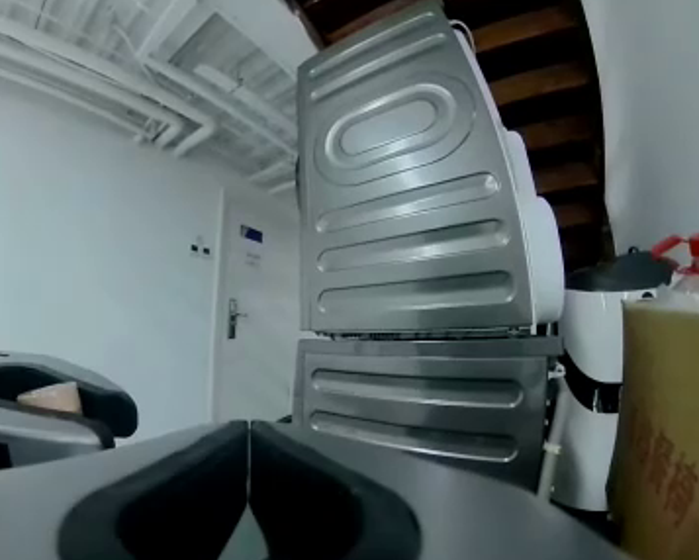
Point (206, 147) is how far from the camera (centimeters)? 212.3 centimeters.
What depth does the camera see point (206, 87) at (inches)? 56.1 inches.
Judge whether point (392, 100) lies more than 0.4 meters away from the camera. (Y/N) Y.
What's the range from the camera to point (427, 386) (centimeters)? 53.9 centimeters.
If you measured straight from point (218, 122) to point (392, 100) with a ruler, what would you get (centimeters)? 157.2 centimeters.
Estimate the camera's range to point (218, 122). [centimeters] 170.9 centimeters.
